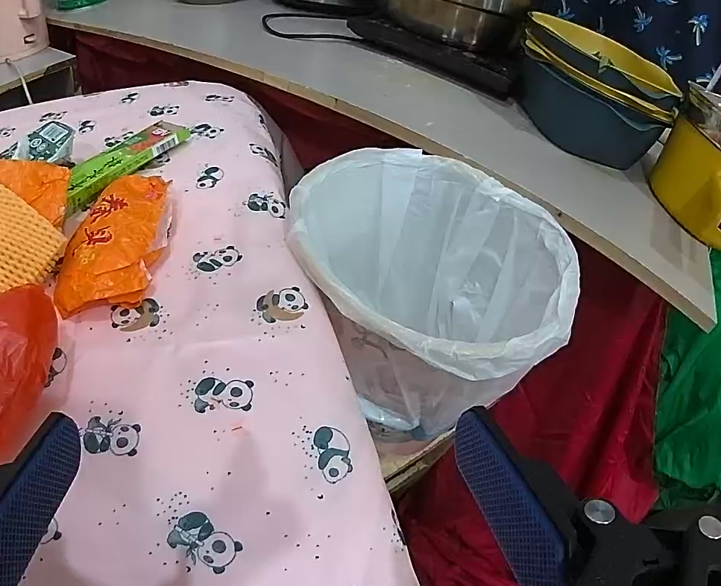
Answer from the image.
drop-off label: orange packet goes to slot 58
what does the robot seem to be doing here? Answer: it looks like it's clearing packets and bags off the table, probably to throw them away.
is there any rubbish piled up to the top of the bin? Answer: no, it looks mostly empty
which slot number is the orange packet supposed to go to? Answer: slot 58
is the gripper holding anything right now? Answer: no, its jaws are apart and nothing is between them but the tablecloth and background.
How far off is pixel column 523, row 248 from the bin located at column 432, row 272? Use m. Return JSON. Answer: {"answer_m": 0.129}
